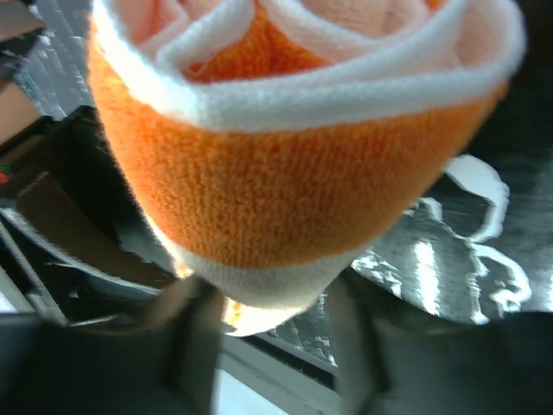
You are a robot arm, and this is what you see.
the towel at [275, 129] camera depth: 56 mm.
